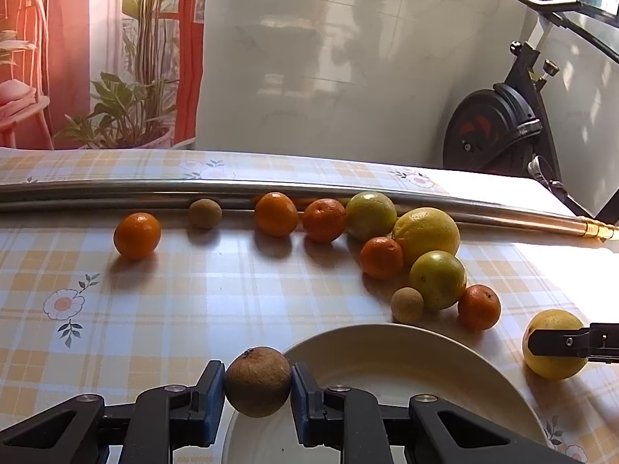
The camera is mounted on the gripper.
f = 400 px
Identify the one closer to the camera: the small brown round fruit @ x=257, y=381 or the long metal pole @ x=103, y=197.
The closer one is the small brown round fruit.
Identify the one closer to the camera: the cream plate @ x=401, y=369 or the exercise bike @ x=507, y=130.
The closer one is the cream plate.
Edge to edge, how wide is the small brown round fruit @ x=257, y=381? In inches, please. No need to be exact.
Roughly 1 inch.
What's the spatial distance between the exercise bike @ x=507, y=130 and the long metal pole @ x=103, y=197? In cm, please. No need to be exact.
approx 125 centimetres
